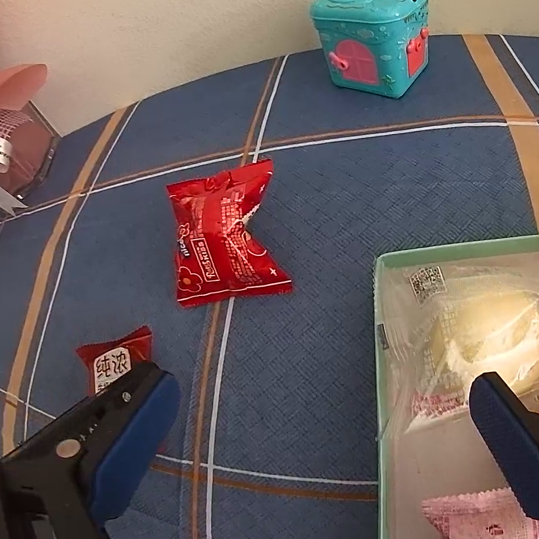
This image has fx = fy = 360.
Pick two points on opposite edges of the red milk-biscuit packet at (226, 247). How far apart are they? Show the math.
Actual size: about 7.4 cm
Edge pixels: (216, 174), (234, 294)
Size in pixels = sqrt((234 - 216)^2 + (294 - 174)^2) = 121 px
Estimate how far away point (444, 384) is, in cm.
12.3
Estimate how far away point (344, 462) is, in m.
0.160
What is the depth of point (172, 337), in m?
0.214
